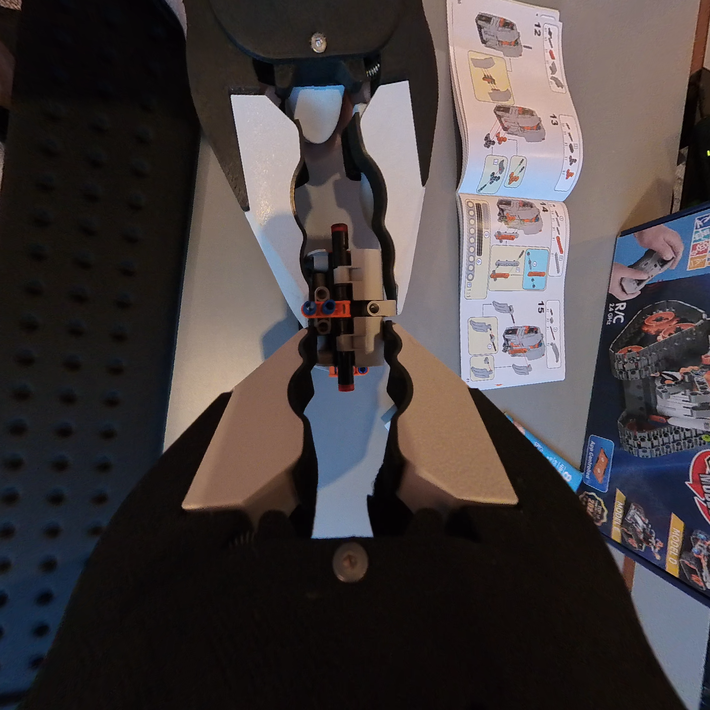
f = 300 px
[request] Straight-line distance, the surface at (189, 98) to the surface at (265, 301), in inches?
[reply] Roughly 5.6 inches
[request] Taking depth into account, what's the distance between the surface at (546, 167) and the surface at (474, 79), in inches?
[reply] Roughly 4.0 inches
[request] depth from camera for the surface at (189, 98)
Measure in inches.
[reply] Roughly 8.0 inches
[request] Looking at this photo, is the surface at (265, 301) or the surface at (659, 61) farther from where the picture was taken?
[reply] The surface at (659, 61)
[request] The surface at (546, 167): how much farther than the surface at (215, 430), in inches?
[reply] Roughly 7.8 inches
